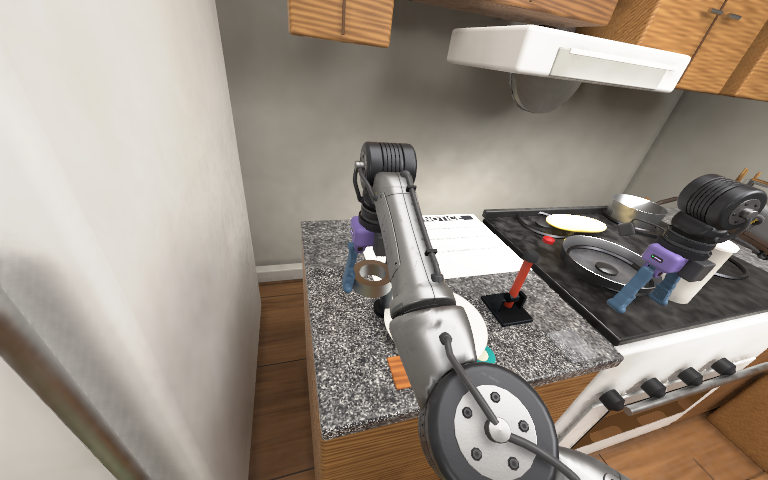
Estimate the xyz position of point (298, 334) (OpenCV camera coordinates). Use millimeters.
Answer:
(-510, 564, 1748)

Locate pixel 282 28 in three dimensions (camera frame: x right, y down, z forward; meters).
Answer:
(-0.487, -1.014, 1.406)

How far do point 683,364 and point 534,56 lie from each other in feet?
3.652

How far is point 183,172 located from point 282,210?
1.291 metres

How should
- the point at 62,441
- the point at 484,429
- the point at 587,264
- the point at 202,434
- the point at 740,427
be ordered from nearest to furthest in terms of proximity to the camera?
the point at 484,429
the point at 62,441
the point at 202,434
the point at 587,264
the point at 740,427

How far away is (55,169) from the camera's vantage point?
295mm

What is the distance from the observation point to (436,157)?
2012 mm

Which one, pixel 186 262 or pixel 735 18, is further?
pixel 735 18

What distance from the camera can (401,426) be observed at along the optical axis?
25.02 inches

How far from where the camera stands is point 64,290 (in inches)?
13.84

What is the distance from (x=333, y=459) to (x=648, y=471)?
1613 millimetres

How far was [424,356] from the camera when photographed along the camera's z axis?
251mm

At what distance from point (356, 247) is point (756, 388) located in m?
2.176

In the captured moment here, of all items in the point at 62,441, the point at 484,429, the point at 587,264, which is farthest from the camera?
the point at 587,264

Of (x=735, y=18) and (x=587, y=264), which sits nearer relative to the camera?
(x=587, y=264)

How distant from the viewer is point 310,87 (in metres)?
1.574

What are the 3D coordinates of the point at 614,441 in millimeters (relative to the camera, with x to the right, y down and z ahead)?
(1019, 891, 1296)

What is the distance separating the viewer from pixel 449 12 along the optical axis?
156.1 centimetres

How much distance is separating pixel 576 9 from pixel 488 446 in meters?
1.535

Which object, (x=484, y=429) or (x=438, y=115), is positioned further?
(x=438, y=115)

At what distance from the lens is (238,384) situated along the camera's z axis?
1068 mm

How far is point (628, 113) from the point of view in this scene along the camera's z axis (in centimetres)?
226.1

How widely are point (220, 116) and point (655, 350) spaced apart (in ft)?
5.085
